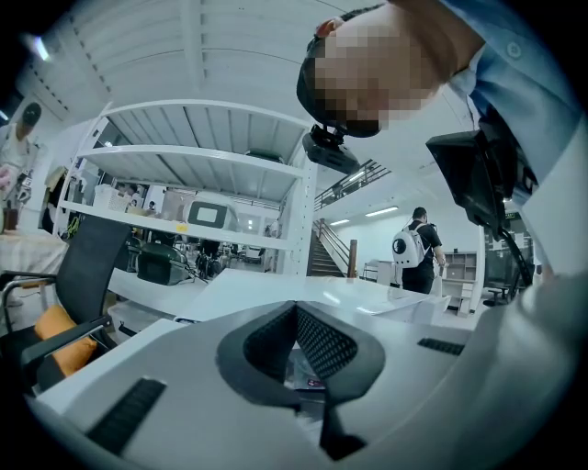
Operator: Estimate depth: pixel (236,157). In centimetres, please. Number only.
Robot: 65
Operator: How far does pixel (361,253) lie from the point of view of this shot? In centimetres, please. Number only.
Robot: 447
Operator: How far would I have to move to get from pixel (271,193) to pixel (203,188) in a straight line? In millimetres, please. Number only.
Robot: 641
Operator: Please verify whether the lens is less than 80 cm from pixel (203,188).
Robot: no
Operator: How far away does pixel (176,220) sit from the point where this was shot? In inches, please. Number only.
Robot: 30
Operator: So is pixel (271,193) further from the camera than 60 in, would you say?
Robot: no
